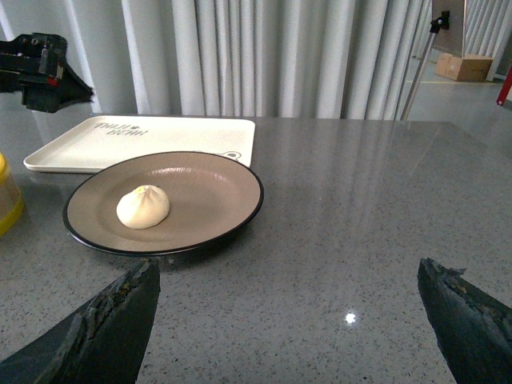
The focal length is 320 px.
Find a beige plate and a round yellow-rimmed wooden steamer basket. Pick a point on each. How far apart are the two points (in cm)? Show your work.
Beige plate: pixel (214, 192), depth ≈ 42.3 cm
Round yellow-rimmed wooden steamer basket: pixel (11, 202), depth ≈ 39.7 cm
Offset in the image plane ≈ 25.2 cm
Depth offset = 42.3 - 39.7 = 2.6 cm
Distance = sqrt(offset in the image plane^2 + depth offset^2) = sqrt(25.2^2 + 2.6^2) = 25.3 cm
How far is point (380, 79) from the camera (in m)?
0.750
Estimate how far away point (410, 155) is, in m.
0.610
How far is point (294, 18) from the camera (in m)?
0.685
